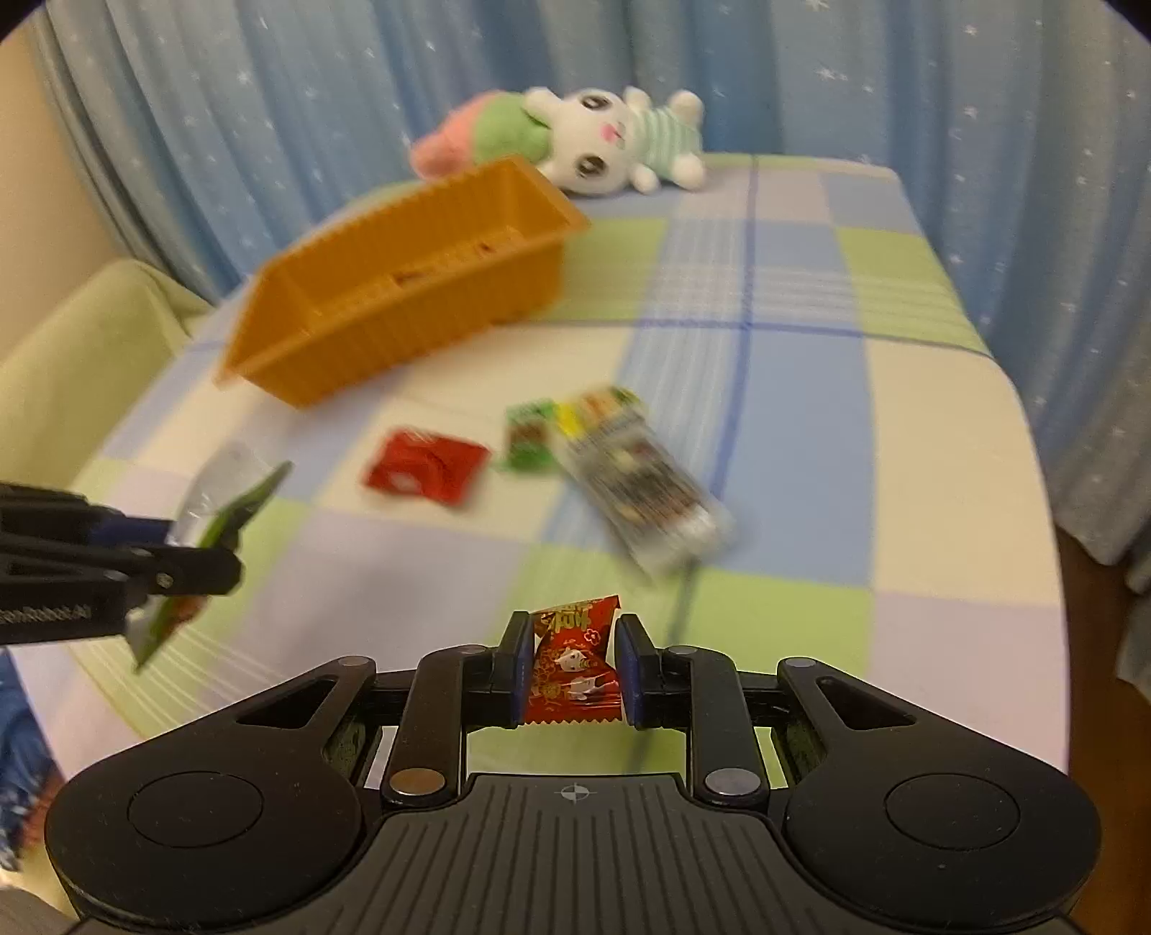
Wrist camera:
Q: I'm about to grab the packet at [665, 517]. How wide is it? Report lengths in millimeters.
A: 39 millimeters
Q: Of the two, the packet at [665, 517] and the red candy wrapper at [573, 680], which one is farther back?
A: the packet
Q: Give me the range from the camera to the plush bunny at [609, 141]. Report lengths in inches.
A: 17.7 inches
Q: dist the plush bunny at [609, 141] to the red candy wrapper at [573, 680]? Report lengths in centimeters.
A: 51.1 centimeters
